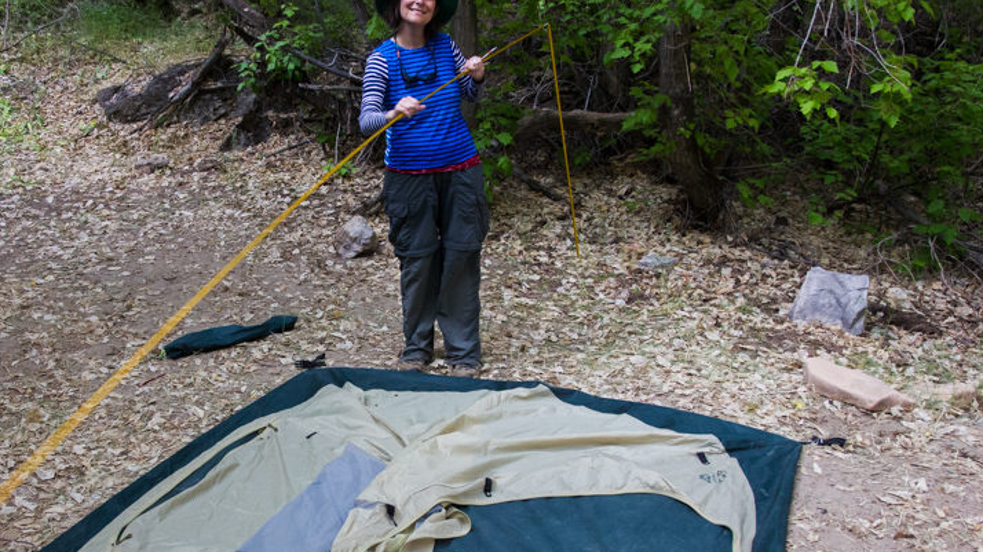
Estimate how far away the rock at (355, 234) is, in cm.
501.2
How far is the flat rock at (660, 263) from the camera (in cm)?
480.5
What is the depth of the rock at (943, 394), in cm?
330.1
